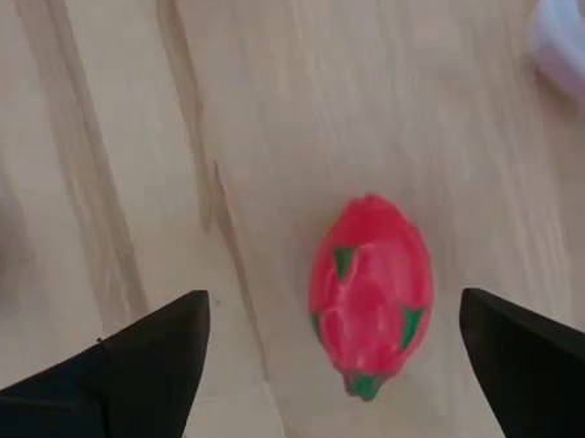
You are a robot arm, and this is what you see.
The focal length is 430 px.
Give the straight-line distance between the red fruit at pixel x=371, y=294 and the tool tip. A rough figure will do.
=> 0.04 metres.
